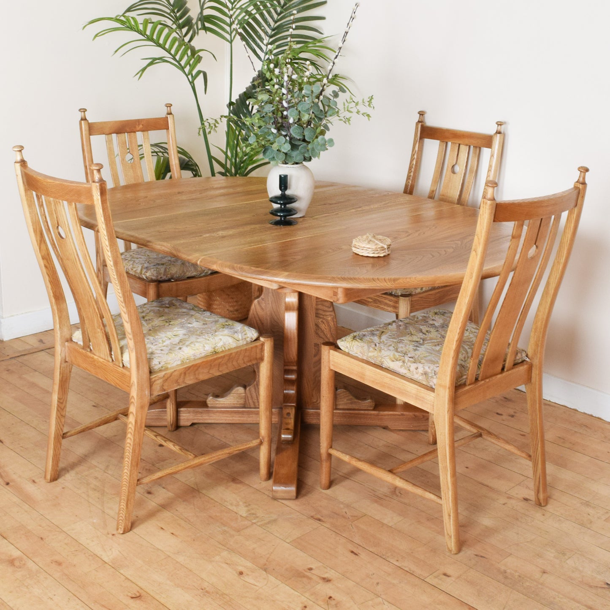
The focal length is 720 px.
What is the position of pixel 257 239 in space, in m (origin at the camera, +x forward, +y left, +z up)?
(2.06, 0.14, 0.19)

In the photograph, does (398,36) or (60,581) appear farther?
(398,36)

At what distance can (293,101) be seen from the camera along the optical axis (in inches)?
82.0

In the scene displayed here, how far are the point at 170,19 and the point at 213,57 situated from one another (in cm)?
49

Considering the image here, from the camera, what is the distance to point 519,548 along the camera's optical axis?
1.93m

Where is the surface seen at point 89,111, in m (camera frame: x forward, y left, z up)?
(3.31, 0.99, 0.89)

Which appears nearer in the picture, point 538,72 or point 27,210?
point 27,210

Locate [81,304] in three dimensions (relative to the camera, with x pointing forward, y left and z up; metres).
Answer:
(1.92, 0.59, 0.00)

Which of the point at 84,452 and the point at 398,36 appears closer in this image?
the point at 84,452

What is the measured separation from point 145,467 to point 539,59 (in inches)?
78.1

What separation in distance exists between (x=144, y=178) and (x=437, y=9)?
158 cm

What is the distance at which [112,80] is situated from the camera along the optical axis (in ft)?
11.0

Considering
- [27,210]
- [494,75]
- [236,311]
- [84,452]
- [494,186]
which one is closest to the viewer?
[494,186]

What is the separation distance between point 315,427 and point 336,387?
0.53 ft

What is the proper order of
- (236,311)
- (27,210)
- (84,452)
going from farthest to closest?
(236,311) → (84,452) → (27,210)

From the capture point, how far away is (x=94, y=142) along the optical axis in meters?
3.35

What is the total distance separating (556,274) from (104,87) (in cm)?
234

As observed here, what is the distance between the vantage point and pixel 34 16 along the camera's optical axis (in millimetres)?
3045

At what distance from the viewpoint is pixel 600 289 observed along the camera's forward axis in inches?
103

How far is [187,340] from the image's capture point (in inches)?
77.7

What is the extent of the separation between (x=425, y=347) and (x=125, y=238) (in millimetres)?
906

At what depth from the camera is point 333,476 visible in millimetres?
2252

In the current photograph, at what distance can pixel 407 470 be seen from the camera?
231cm
